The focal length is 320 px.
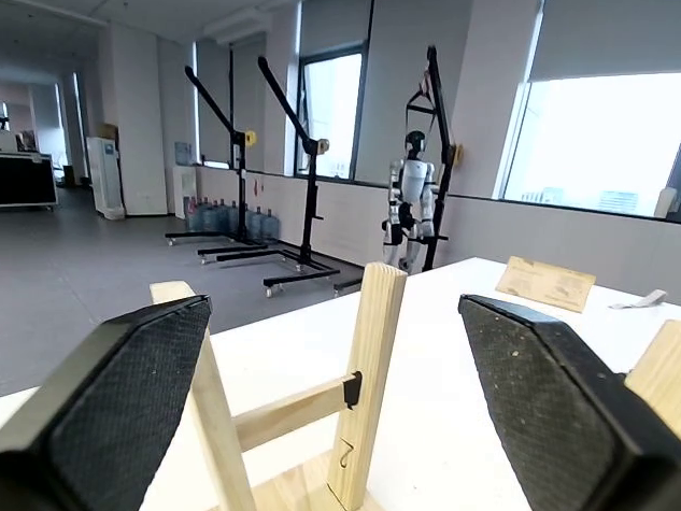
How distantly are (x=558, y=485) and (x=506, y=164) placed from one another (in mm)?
2877

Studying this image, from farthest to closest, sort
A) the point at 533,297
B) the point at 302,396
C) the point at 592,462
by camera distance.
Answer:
the point at 533,297, the point at 302,396, the point at 592,462

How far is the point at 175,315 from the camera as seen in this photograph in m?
0.079

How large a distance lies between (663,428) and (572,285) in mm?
1040

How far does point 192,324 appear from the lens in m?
0.088

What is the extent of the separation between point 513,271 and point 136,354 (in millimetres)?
1074

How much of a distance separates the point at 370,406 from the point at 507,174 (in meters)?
2.779

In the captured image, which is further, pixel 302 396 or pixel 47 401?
pixel 302 396

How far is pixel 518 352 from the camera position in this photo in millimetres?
69

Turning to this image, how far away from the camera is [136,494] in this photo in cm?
6.4

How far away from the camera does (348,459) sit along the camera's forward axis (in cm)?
24.7

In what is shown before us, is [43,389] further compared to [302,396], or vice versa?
[302,396]

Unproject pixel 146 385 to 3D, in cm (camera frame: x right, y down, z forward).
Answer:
(-4.1, 2.8, 6.8)

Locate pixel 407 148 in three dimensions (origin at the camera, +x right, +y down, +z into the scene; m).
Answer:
(0.434, -0.690, 2.182)

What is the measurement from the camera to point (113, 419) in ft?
0.192

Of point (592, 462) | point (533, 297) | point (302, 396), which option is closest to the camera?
point (592, 462)

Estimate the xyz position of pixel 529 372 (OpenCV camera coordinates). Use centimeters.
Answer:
(3.8, 2.4, 6.5)

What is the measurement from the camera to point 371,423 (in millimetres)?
237

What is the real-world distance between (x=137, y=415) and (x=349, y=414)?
20.8cm

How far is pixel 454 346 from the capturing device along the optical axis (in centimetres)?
60.6

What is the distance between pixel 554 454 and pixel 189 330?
0.087 metres

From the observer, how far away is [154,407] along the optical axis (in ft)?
0.232

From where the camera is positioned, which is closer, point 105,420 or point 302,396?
point 105,420
